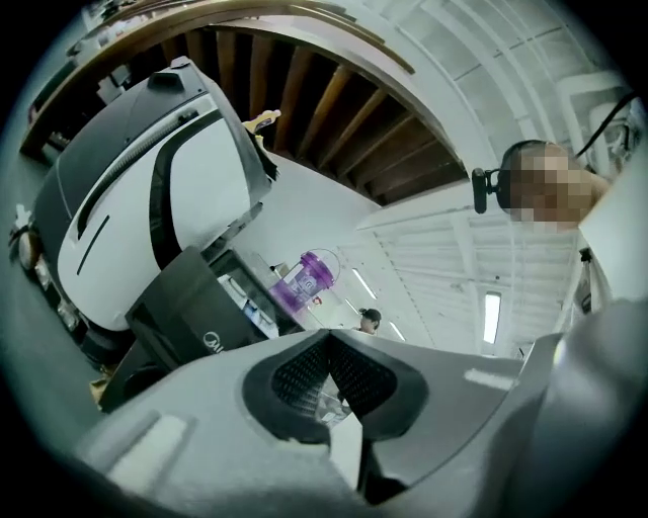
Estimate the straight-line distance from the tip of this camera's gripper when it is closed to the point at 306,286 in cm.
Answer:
41.8

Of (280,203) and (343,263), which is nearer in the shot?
(280,203)

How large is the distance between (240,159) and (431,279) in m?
3.027

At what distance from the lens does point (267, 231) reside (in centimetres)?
163.1

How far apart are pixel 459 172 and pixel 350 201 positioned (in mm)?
1288

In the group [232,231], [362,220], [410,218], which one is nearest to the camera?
[232,231]

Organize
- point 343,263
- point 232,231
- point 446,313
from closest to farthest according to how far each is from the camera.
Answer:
point 232,231
point 446,313
point 343,263

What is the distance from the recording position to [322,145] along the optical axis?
1.339 meters

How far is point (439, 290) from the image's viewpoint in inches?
93.47

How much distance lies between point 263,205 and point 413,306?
3.850m

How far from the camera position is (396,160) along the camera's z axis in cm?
120.5

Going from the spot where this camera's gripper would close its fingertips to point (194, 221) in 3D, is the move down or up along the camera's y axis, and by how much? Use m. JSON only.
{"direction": "up", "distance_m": 0.154}

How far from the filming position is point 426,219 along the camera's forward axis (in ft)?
4.951

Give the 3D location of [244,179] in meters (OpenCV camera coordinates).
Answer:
(-0.248, -0.233, 0.409)

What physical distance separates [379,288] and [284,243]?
3432 millimetres

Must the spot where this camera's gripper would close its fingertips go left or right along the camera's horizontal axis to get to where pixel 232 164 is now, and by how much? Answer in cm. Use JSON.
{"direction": "left", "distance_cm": 27.8}

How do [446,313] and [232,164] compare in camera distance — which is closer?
[232,164]

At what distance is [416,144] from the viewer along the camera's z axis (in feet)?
3.134

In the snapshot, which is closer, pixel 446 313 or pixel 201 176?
pixel 201 176

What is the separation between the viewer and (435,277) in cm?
227.9

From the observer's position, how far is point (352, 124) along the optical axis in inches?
38.24

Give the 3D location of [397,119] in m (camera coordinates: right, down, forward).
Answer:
(0.508, -0.961, 0.809)

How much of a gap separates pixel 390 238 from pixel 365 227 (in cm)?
52.7

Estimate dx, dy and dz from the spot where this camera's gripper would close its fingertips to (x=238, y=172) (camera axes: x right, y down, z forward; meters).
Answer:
(-0.266, -0.300, 0.276)

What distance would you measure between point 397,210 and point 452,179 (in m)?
0.735

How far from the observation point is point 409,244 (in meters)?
2.337

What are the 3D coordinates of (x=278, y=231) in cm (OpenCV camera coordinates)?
(-52.7, -27.5, 167.8)
